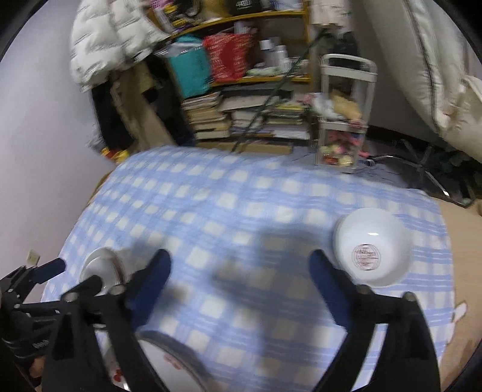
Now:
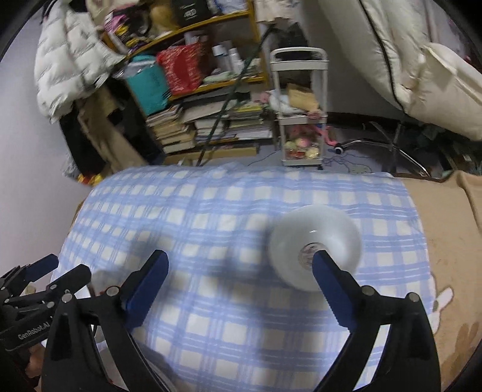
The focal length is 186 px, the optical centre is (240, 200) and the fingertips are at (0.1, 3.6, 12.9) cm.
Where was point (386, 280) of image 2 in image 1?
[419, 287]
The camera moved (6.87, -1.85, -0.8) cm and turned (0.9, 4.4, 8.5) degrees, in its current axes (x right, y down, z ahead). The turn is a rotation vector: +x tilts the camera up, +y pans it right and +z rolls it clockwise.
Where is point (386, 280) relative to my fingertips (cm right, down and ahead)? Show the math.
In image 1: (419, 287)
Lens distortion: too large to triangulate
Depth by eye ≈ 17.6 cm
Right of the camera ≈ 19.7 cm
Down from the camera ≈ 10.9 cm
From the fingertips = (right, down, depth) - fingertips = (19.7, 10.9, 17.6) - (0.1, 3.6, 12.9) = (19.6, 7.3, 4.7) cm
Would the fingertips close on that exact spot? no
